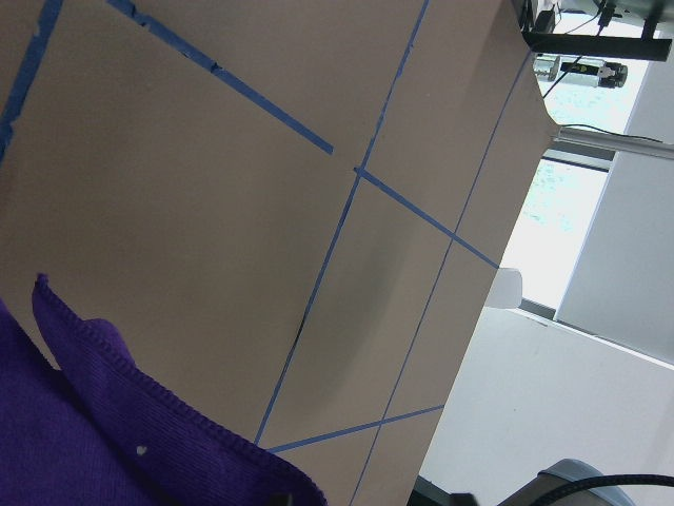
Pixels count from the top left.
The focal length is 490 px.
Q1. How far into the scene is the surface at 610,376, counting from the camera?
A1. 214.5 centimetres.

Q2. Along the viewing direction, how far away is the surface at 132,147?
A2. 37.7 centimetres.

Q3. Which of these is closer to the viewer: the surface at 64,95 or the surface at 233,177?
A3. The surface at 64,95.

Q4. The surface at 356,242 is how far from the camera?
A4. 69.0 centimetres.

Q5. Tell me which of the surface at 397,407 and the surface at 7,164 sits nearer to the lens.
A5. The surface at 7,164.

